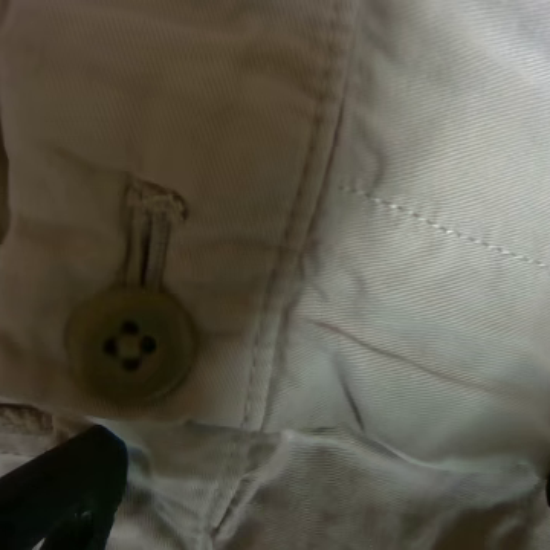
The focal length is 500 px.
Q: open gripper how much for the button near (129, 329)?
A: 2.2 cm.
